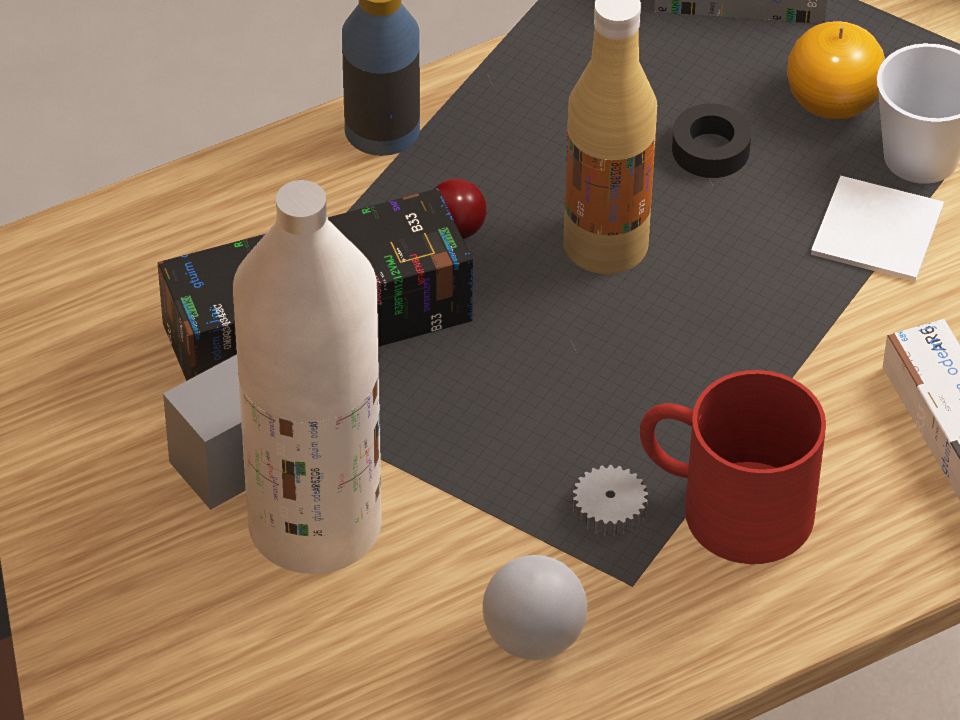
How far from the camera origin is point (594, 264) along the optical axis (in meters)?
2.57

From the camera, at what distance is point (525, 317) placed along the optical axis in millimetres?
2547

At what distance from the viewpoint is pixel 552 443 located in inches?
97.42

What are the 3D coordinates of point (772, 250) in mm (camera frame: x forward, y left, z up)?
(2590, -205, 77)

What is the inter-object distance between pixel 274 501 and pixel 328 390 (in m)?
0.12

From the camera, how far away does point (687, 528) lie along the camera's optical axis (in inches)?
95.66

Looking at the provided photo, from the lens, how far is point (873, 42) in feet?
8.67

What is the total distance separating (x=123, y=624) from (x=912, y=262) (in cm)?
61.6

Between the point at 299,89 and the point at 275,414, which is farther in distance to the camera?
the point at 299,89

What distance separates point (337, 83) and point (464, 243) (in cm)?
134.7

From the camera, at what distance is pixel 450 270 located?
2495 mm

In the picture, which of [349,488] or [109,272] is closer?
[349,488]

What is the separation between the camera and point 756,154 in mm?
2650

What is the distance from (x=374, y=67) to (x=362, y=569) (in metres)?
0.38

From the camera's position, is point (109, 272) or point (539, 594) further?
point (109, 272)

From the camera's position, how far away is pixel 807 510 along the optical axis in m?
2.39

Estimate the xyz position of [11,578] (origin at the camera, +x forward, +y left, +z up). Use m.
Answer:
(2.399, 0.305, -0.142)

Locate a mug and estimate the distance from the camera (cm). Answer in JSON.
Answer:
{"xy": [750, 439], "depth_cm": 244.2}
